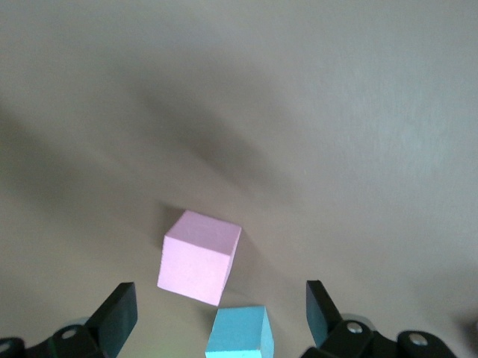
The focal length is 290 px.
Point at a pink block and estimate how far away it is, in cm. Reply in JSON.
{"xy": [199, 245], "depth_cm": 25.4}
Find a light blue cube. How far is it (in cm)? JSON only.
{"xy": [241, 335], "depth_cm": 30.1}
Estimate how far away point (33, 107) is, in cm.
30.7
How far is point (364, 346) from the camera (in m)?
0.094
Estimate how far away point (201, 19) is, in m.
0.254
